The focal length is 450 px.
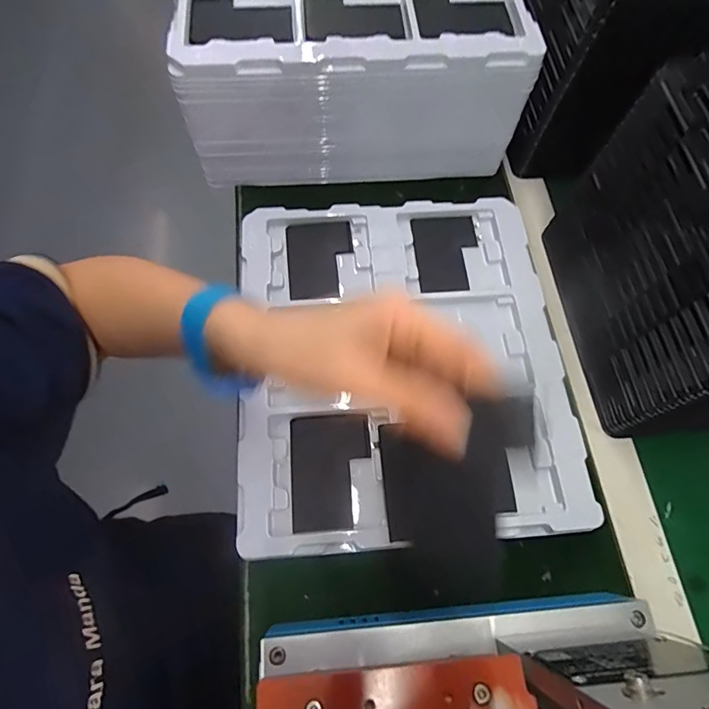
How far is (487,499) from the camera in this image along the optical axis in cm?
35.9

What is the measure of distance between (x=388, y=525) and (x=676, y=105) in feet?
1.16

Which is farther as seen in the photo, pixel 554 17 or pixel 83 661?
pixel 554 17

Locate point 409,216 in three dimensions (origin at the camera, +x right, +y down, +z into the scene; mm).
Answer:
(56, -140, 455)

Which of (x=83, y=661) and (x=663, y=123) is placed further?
(x=663, y=123)

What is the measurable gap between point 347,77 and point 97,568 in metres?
0.41

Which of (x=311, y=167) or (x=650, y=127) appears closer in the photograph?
(x=650, y=127)

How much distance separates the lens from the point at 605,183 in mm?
369

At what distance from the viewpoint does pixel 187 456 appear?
480 mm

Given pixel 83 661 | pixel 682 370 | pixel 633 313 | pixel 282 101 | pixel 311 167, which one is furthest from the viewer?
pixel 311 167

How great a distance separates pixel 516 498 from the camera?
1.172ft

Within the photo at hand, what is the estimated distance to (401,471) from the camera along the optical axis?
0.36 metres

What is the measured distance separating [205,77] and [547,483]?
435 mm

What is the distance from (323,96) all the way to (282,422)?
28.8 cm

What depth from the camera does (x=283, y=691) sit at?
22.8 centimetres

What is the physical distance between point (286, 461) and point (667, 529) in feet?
1.03

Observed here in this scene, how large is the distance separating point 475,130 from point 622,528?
386 millimetres

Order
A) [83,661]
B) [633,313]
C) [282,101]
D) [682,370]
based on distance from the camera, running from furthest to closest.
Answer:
[282,101]
[633,313]
[682,370]
[83,661]

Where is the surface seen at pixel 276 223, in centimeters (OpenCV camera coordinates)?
(-7.8, -13.1, 44.8)

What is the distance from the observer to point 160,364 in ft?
1.32

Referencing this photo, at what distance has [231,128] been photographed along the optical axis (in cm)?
41.7

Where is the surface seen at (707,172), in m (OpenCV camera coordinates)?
(0.219, -0.113, 0.279)

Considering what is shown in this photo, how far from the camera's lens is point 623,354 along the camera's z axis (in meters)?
0.36
